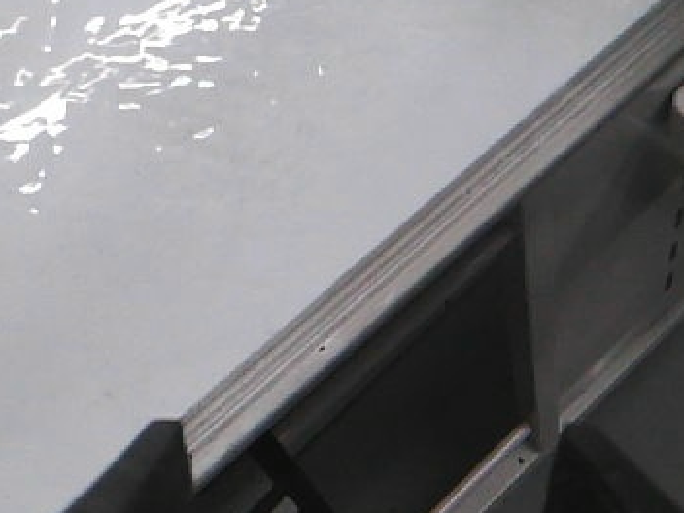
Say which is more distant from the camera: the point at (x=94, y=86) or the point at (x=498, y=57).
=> the point at (x=498, y=57)
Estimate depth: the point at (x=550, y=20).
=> approximately 30.9 centimetres
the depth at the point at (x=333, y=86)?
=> approximately 28.4 centimetres
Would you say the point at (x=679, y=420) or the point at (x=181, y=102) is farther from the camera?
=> the point at (x=679, y=420)
